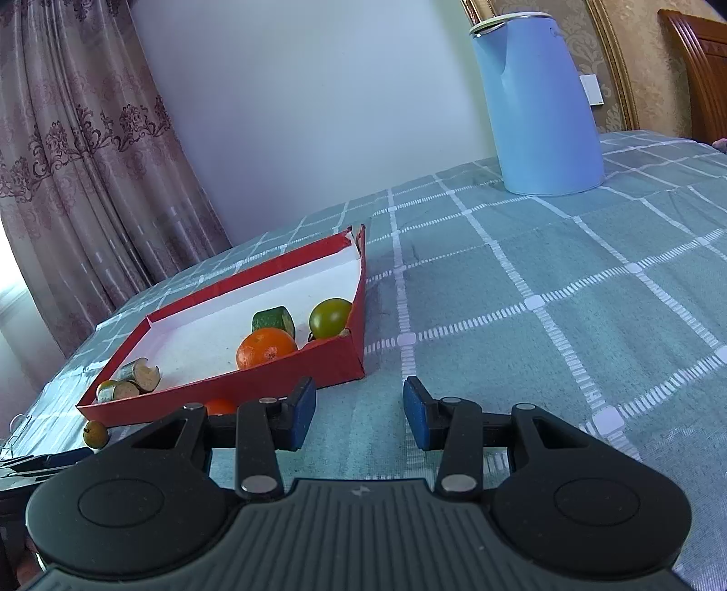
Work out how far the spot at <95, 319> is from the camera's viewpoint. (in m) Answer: Around 0.895 m
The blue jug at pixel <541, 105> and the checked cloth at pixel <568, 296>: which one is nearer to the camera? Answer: The checked cloth
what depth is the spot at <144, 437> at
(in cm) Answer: Around 6.8 cm
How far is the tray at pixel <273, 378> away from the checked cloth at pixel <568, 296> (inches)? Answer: Around 7.8 in
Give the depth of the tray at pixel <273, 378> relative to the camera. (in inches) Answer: Around 8.0 in
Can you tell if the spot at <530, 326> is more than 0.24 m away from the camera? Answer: No
